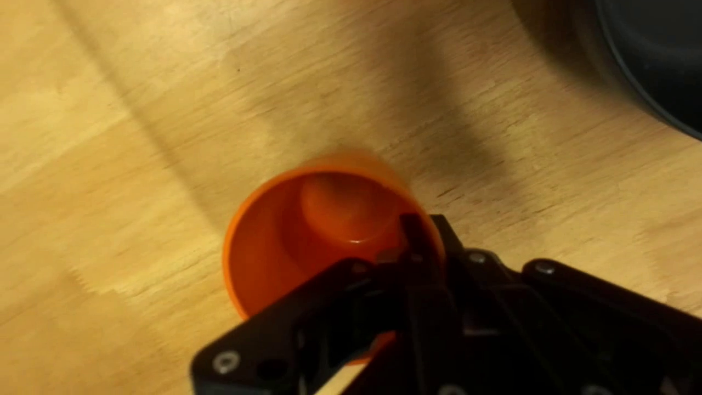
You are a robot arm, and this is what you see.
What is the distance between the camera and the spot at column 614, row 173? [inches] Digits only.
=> 8.2
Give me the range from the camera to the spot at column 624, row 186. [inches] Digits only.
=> 8.3
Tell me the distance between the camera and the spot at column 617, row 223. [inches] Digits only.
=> 8.6
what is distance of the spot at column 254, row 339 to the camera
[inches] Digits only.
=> 3.6
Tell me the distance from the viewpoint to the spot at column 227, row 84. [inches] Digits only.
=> 8.0
